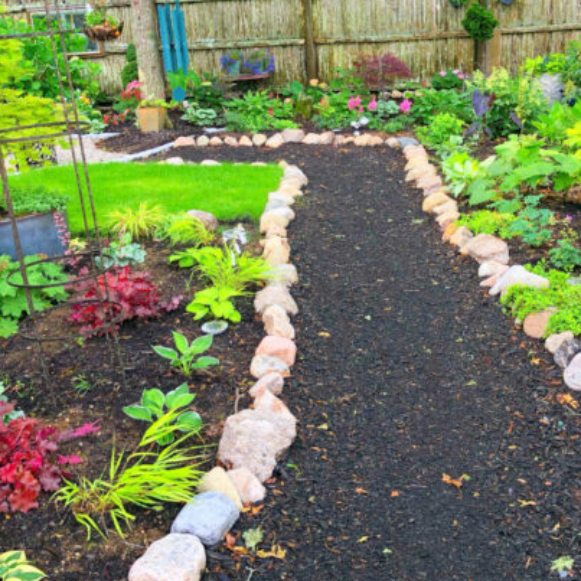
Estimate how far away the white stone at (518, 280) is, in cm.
433.2
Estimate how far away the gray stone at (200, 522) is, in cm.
252.7
